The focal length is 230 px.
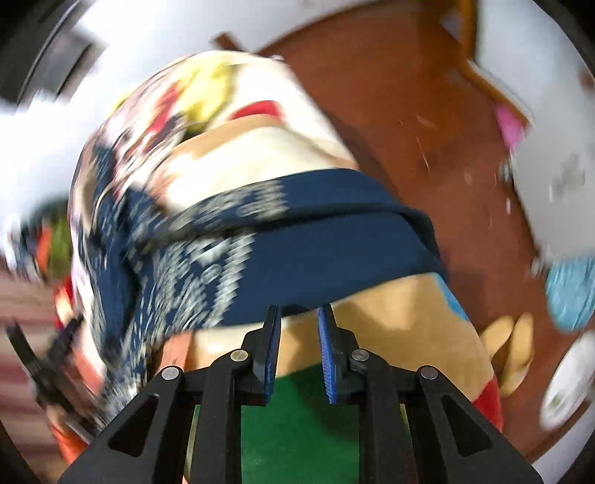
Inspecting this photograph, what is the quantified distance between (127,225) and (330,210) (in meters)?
0.236

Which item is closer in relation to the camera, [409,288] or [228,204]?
[409,288]

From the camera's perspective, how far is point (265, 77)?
349 millimetres

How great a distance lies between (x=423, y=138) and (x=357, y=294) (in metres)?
0.789

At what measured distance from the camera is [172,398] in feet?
0.157

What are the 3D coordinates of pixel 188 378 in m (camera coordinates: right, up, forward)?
(-0.037, -0.046, 0.062)

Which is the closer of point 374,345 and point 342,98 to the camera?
point 374,345

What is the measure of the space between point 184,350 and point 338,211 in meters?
0.157

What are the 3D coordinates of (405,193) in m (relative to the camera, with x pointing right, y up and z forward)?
(0.346, 0.157, 0.675)

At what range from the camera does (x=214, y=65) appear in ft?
1.052

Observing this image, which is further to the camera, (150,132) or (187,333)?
(150,132)

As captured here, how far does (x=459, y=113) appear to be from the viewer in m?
0.624

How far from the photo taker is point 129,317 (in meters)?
0.202

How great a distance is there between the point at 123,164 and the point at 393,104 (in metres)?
0.913

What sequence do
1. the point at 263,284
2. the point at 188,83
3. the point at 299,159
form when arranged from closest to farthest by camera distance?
1. the point at 263,284
2. the point at 299,159
3. the point at 188,83

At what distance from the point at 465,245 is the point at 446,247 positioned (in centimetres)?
6.7

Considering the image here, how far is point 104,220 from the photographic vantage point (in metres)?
0.271

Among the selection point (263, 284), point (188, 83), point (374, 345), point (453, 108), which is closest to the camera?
point (374, 345)

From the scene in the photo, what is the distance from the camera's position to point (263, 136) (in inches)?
8.03

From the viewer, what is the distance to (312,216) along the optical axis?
0.505ft

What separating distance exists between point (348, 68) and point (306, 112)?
875mm

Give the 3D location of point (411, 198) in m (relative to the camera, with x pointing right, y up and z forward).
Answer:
(0.361, 0.142, 0.665)

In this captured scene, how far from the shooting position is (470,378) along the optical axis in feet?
0.307
